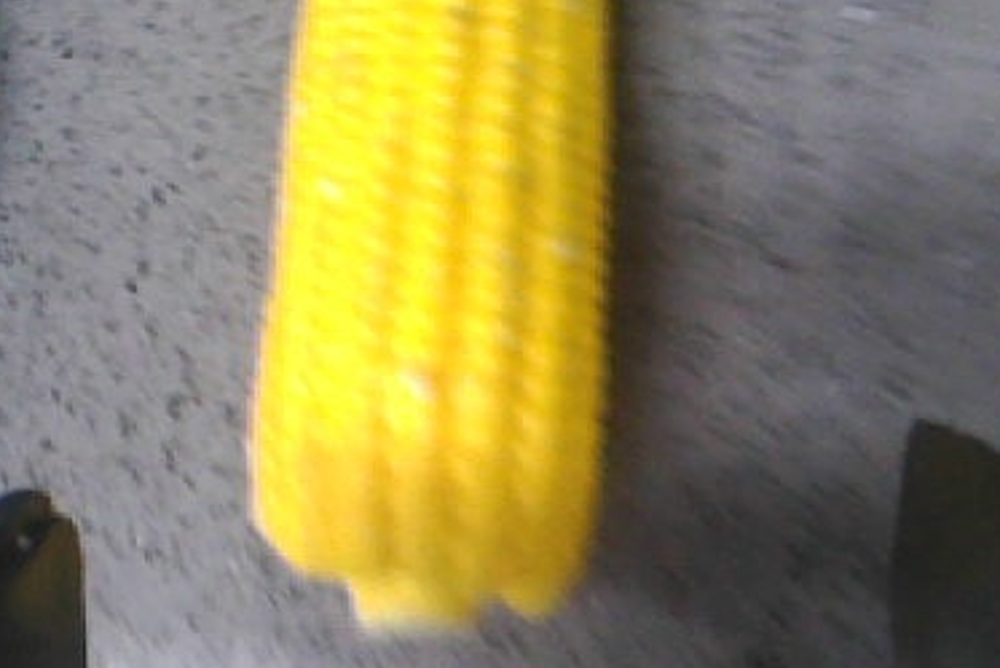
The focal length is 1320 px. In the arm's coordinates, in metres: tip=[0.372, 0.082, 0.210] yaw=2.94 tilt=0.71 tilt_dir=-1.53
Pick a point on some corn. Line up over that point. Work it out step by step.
Corn: at (430, 395)
Where the gripper would land: (627, 612)
Offset right in the image ≈ -0.020 m
Offset up in the image ≈ 0.027 m
Image right, in the arm's axes = (cos(yaw), sin(yaw)) = (cos(2.94), sin(2.94)) = (-0.980, 0.200)
Image up, in the arm's axes = (-sin(yaw), cos(yaw)) = (-0.200, -0.980)
Move = offset right × image right + offset up × image up = -0.020 × (-0.980, 0.200) + 0.027 × (-0.200, -0.980) = (0.014, -0.030) m
Goal = tip + move = (0.372, 0.082) + (0.014, -0.030) = (0.386, 0.052) m
Distance to move = √(0.014² + (-0.030)²) = 0.033 m
Lined up before moving (within 0.02 m)? 0.033 ≥ 0.02, so no
